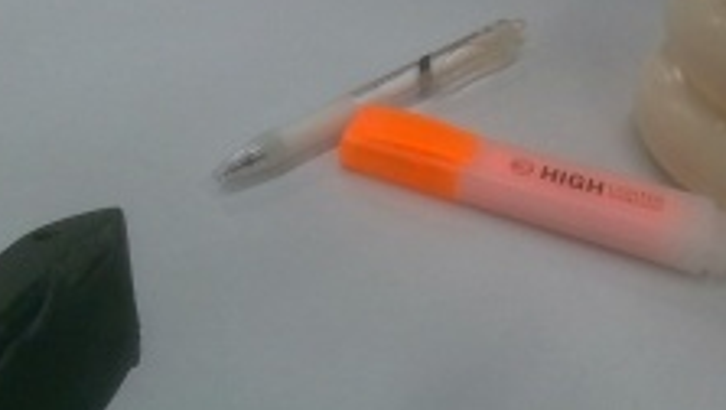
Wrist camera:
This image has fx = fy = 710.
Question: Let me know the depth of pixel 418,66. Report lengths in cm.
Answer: The depth is 25.7 cm.

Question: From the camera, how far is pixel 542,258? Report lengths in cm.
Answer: Somewhere near 21.0 cm.

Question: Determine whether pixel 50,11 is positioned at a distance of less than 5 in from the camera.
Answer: No.

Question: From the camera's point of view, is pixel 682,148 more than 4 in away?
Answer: Yes.

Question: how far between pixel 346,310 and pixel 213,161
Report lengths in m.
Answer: They're about 0.073 m apart.

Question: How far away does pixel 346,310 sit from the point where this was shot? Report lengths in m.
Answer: Approximately 0.193 m.

